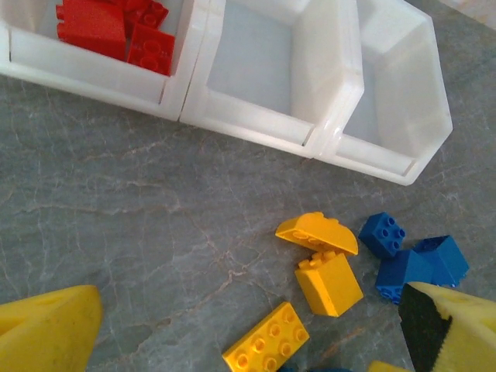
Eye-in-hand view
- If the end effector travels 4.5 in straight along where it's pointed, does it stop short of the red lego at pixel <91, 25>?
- Yep
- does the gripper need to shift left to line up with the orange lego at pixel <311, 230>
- Nope
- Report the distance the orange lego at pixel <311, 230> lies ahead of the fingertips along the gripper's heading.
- 0.132 m
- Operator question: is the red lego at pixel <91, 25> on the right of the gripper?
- Nope
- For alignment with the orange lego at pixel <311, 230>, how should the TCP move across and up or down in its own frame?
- Right: 0.049 m, down: 0.063 m
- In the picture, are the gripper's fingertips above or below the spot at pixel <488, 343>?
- Above
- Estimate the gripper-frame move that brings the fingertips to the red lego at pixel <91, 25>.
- Left: 0.110 m, up: 0.082 m, forward: 0.168 m
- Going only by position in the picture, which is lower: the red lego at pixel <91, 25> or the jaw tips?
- The jaw tips
